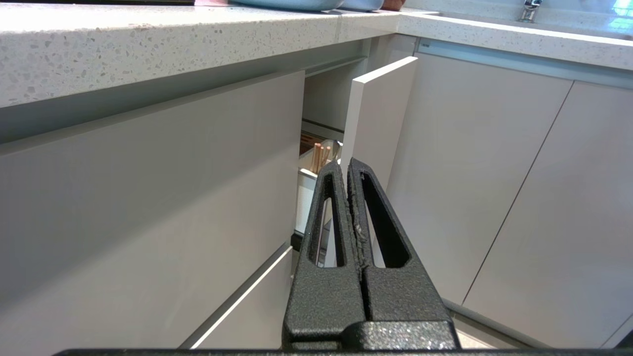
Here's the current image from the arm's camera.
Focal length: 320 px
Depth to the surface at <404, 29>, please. I'd say 69.5 centimetres.
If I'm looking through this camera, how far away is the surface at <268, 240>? Depth: 57.8 centimetres.
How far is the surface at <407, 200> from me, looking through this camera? It's about 89.7 centimetres away.
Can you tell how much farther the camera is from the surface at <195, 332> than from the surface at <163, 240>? The surface at <195, 332> is farther by 11.9 centimetres.
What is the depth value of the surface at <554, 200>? Its depth is about 70.6 centimetres.
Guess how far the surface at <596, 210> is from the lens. Estimated at 67.1 centimetres.
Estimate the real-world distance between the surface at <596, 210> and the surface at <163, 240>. My estimate is 83.7 centimetres.
